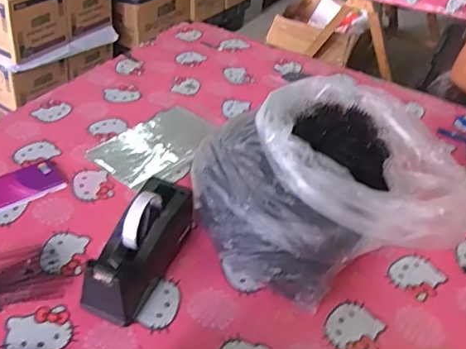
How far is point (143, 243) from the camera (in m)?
0.68
